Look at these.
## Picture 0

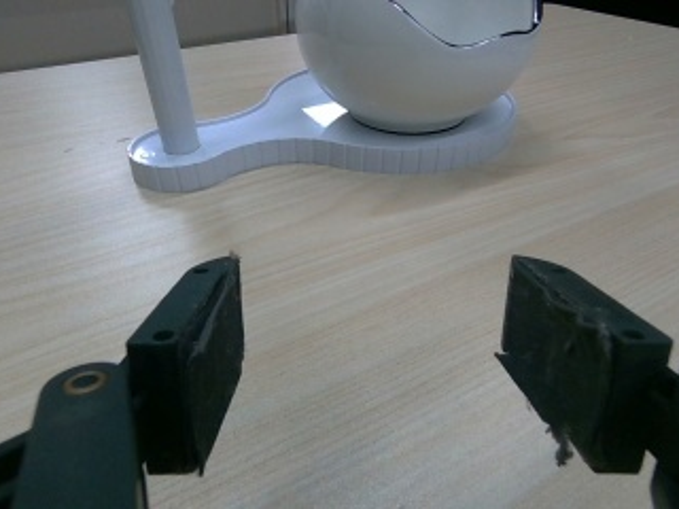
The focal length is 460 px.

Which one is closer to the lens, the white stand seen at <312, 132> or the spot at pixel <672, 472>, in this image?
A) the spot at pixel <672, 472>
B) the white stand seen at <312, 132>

A) the spot at pixel <672, 472>

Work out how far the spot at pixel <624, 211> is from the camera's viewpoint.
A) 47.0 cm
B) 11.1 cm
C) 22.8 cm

C) 22.8 cm

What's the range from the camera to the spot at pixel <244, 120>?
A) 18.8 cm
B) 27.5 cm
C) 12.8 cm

B) 27.5 cm

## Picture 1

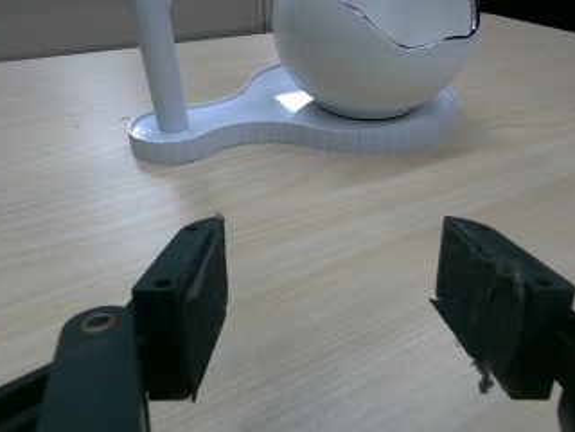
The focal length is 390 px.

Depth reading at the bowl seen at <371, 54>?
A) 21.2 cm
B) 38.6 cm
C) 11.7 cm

A) 21.2 cm

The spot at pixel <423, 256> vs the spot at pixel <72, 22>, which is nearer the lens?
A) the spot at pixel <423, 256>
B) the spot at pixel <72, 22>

A) the spot at pixel <423, 256>

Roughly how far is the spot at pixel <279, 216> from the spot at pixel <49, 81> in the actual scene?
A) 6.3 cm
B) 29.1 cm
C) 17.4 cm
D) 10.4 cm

B) 29.1 cm

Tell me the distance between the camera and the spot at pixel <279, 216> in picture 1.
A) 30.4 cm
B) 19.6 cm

B) 19.6 cm

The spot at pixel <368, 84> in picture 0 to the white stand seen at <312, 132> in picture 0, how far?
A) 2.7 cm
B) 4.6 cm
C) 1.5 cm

B) 4.6 cm

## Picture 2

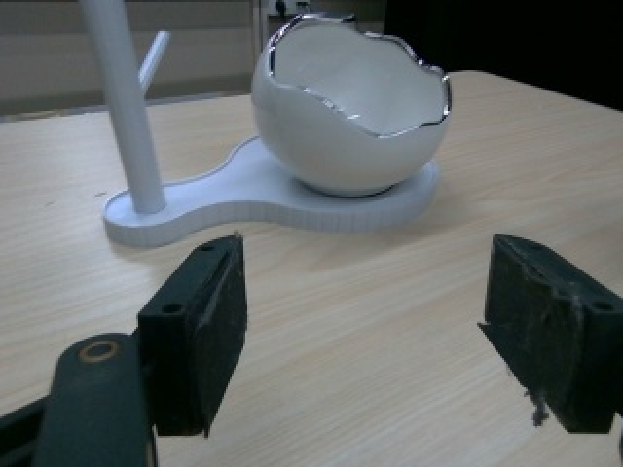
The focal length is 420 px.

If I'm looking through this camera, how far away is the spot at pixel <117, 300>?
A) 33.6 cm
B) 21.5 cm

B) 21.5 cm

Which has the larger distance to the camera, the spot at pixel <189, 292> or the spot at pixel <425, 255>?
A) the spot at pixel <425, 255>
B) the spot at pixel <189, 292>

A) the spot at pixel <425, 255>

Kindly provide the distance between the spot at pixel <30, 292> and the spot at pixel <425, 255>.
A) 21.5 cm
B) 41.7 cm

A) 21.5 cm

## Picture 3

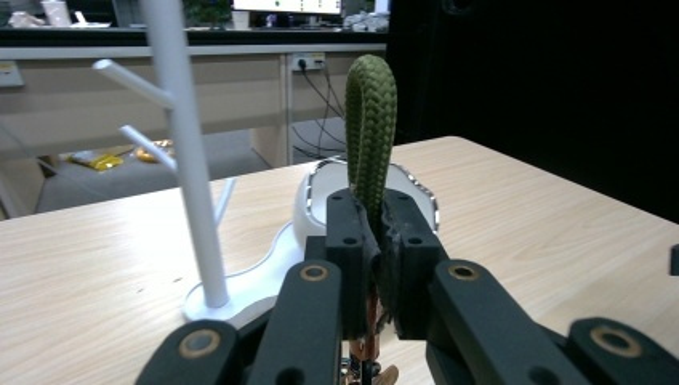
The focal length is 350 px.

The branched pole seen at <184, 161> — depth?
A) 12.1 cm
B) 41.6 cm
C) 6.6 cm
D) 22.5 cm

D) 22.5 cm

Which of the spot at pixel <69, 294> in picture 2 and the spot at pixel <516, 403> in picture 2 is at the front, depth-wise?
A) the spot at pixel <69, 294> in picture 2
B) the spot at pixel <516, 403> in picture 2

B) the spot at pixel <516, 403> in picture 2

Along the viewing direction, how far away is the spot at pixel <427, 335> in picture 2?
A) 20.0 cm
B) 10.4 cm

A) 20.0 cm

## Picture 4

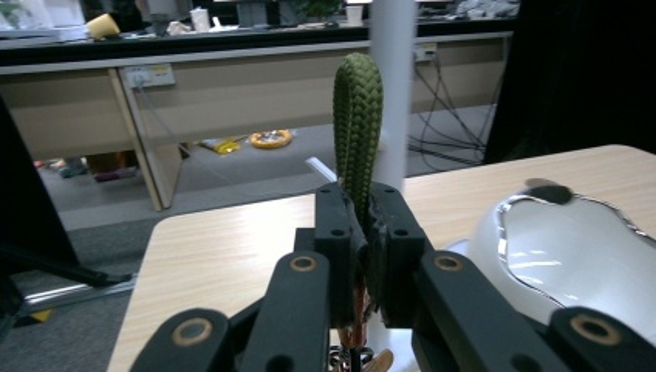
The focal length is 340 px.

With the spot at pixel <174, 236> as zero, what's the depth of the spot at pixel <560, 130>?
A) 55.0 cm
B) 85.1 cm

B) 85.1 cm

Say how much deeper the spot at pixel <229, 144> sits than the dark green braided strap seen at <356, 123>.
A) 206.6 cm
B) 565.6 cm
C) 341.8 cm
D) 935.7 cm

A) 206.6 cm

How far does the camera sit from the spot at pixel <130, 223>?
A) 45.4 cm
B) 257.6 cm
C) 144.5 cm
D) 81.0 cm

C) 144.5 cm

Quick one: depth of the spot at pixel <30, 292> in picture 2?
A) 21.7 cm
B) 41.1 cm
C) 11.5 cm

A) 21.7 cm

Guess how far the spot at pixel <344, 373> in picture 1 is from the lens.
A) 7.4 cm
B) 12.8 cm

B) 12.8 cm

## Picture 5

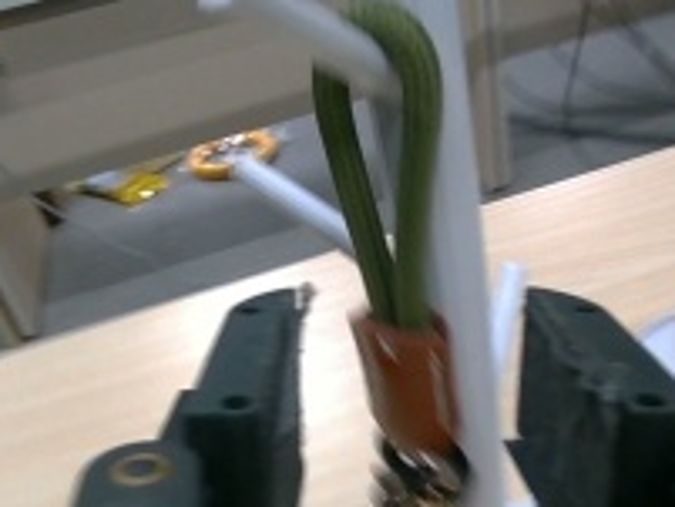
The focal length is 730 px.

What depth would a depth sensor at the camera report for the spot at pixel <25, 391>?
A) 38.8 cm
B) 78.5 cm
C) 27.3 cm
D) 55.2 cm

A) 38.8 cm

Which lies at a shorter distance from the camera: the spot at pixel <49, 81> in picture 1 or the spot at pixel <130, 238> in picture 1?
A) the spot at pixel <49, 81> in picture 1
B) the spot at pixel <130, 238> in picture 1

B) the spot at pixel <130, 238> in picture 1

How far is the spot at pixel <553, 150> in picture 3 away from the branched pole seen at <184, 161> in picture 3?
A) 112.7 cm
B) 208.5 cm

A) 112.7 cm

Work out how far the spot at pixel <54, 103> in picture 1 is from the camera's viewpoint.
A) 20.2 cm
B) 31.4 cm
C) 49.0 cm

B) 31.4 cm

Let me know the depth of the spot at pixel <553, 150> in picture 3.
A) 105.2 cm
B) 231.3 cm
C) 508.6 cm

A) 105.2 cm

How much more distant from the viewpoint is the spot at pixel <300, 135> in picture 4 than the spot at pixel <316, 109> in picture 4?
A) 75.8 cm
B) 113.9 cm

A) 75.8 cm

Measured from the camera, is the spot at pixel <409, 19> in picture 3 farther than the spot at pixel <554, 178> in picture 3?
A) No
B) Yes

B) Yes

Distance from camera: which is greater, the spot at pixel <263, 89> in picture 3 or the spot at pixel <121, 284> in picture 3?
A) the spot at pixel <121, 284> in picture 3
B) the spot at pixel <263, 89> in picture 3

B) the spot at pixel <263, 89> in picture 3

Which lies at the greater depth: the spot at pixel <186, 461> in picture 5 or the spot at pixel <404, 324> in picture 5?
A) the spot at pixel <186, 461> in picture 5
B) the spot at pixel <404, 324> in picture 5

B) the spot at pixel <404, 324> in picture 5

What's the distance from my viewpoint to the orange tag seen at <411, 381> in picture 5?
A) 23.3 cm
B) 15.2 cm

B) 15.2 cm

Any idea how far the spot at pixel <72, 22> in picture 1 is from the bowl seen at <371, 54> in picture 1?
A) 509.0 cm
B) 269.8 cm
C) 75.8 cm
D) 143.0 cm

D) 143.0 cm

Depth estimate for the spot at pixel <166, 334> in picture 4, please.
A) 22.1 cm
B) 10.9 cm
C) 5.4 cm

C) 5.4 cm

